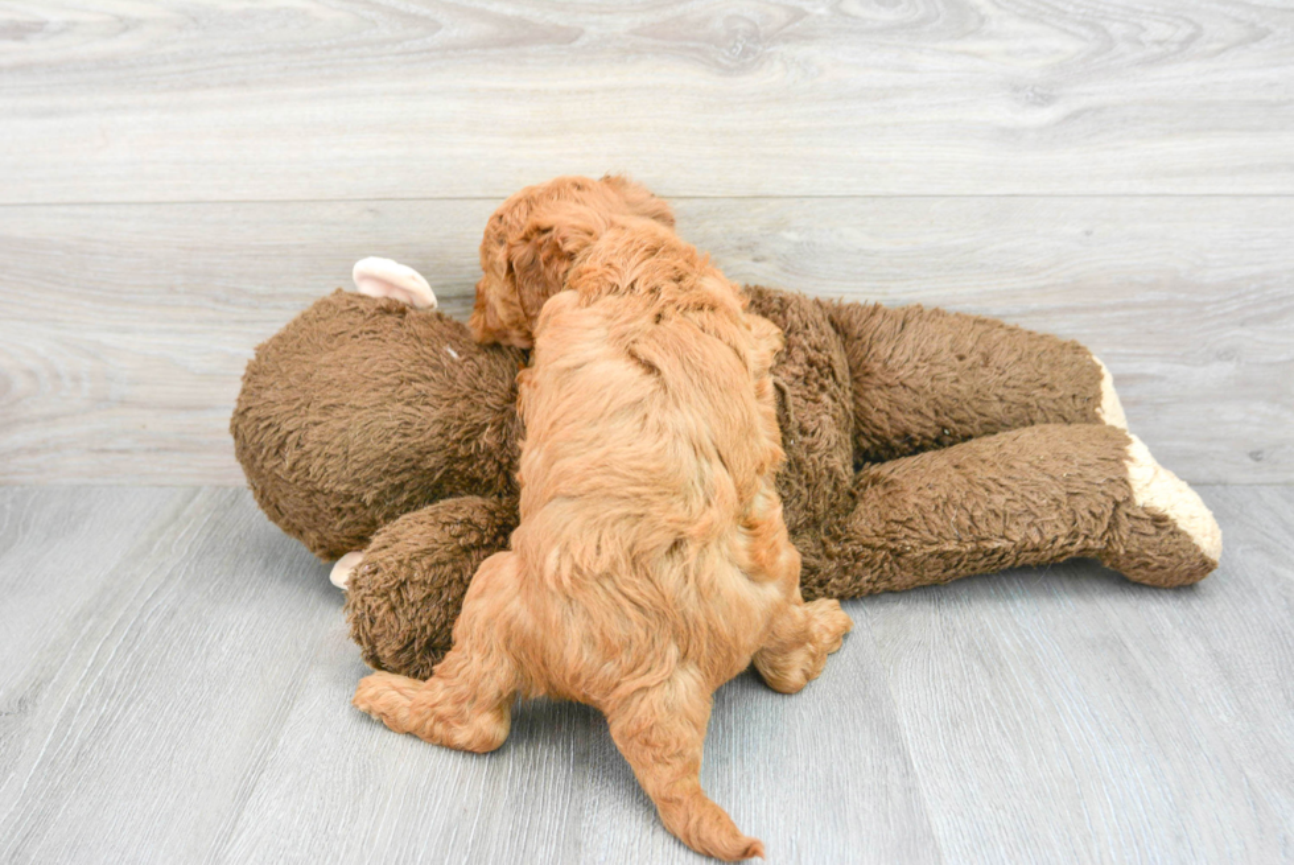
(1) Of point (x=560, y=468) and the brown stuffed animal, which lies nearer to the camera?
Solution: Point (x=560, y=468)
(2) What depth would a depth sensor at the camera report for point (x=185, y=704)? A rough figure will do.
Solution: 705 millimeters
(3) What depth does the camera see point (x=887, y=536) at? A rough figure will do.
Solution: 764 millimeters
(4) What's the depth to point (x=936, y=260)? A rough figure will do.
Solution: 834 millimeters
(5) Any idea how far the brown stuffed animal located at (x=849, y=474) is from point (x=936, y=260)? A rough figure will do.
Solution: 166 millimeters
